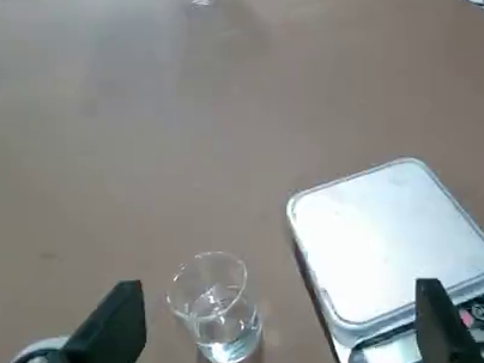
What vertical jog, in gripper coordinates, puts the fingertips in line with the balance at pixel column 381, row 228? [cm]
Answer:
down: 6.6 cm
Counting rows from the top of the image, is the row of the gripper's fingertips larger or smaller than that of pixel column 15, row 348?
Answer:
smaller
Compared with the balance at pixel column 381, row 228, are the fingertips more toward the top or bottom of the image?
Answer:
bottom
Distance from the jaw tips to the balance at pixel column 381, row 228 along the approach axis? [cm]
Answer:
23.6 cm
